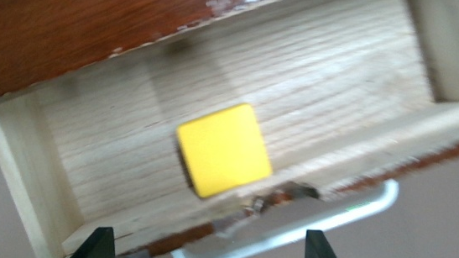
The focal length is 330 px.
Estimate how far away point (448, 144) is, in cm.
19.5
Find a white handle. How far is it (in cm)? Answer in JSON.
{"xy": [334, 218], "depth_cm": 22.7}
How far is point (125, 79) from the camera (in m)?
0.25
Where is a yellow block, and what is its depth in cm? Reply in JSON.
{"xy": [221, 143], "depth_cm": 20.3}
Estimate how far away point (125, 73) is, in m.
0.25
